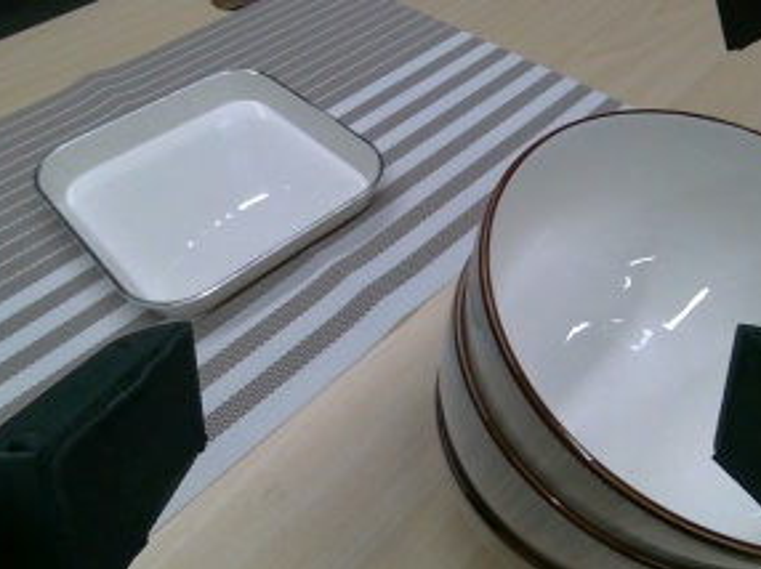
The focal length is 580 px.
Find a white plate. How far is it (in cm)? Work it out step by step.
Location: (198, 190)
Endpoints: (95, 253), (315, 109)
Size in the image = √((315 - 95)² + (253 - 109)²) = 263 px
True size ≈ 14.8 cm
Depth = focal length · true size / size in the image = 580 · 14.8 / 263 = 32.6 cm
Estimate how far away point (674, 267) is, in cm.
17.9
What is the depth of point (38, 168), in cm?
31.0
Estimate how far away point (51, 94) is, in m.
0.387
